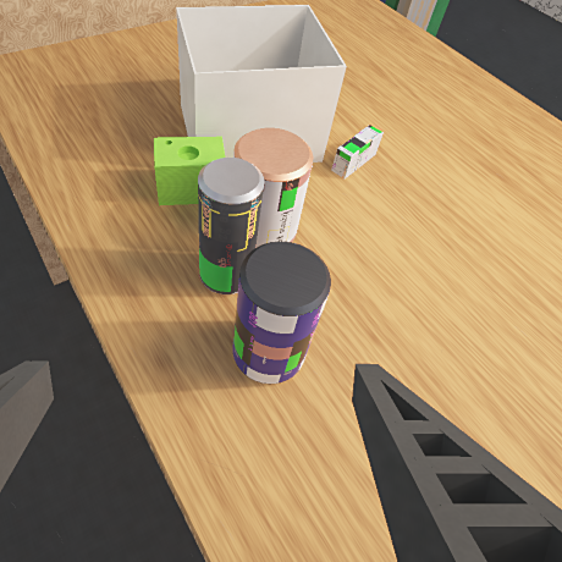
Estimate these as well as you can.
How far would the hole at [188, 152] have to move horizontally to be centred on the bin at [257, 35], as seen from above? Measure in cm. Around 14 centimeters.
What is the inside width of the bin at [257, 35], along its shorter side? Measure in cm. Around 13 centimeters.
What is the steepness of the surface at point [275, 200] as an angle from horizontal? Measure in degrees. Around 90°.
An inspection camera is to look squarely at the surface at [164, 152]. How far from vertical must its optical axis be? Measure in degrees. Around 0°.
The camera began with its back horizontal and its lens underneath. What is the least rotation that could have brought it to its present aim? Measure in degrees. Around 36°.
